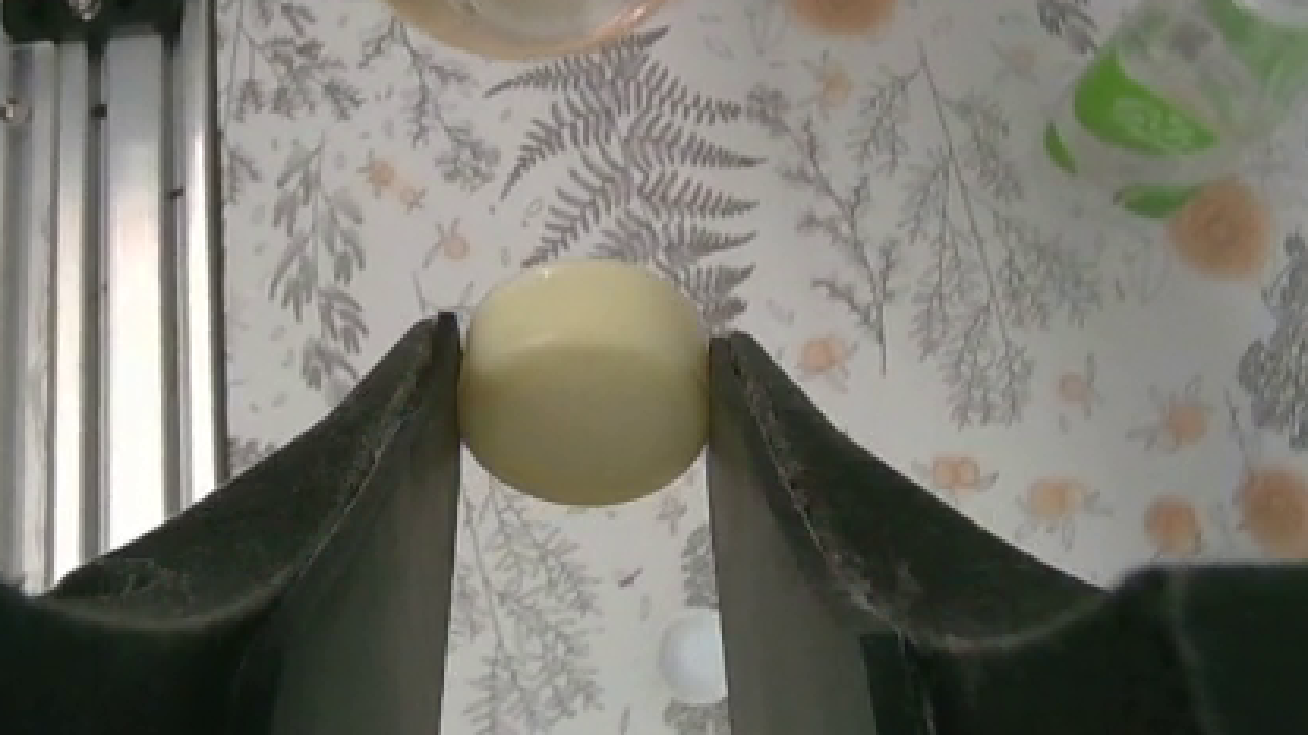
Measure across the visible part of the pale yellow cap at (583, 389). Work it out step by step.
True size ≈ 3.0 cm
Opposite edges: (583, 260), (583, 506)
Size in pixels = 506 − 260 = 246 px
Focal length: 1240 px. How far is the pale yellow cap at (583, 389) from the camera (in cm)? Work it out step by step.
Distance = focal length × true size ÷ size in pixels = 1240 × 3.0 ÷ 246 = 15.1 cm
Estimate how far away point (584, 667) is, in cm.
42.2
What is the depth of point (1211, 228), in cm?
47.3
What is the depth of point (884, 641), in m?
0.061
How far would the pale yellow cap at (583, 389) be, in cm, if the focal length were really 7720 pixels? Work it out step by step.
Distance = focal length × true size ÷ size in pixels = 7720 × 3.0 ÷ 246 = 94.1 cm
